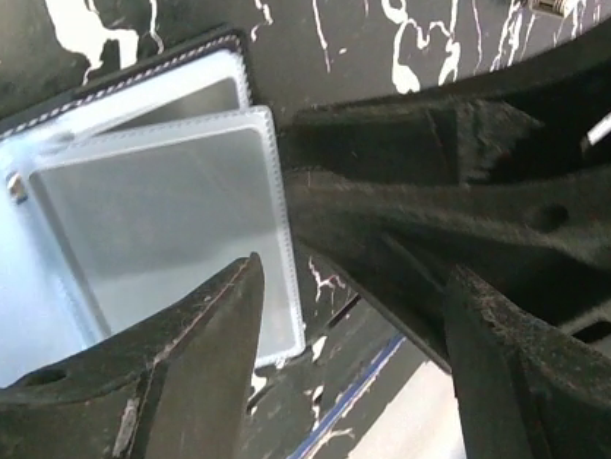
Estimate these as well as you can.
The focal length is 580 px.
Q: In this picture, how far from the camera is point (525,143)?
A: approx. 168 mm
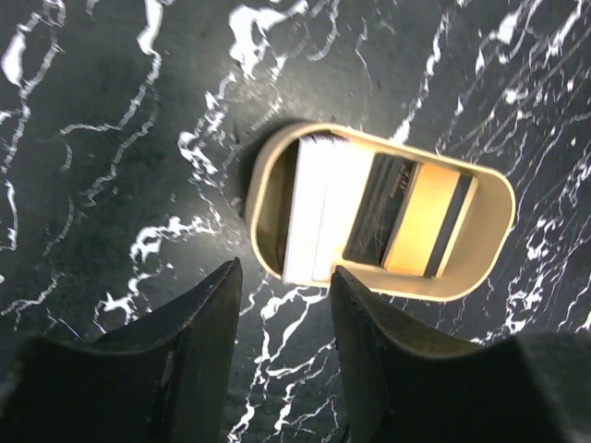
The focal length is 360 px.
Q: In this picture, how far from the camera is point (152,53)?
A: approx. 210 mm
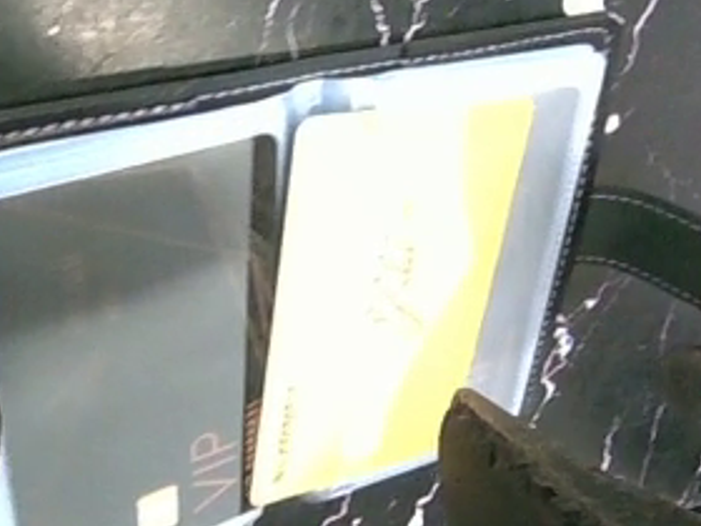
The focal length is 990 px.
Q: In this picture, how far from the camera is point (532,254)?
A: approx. 219 mm
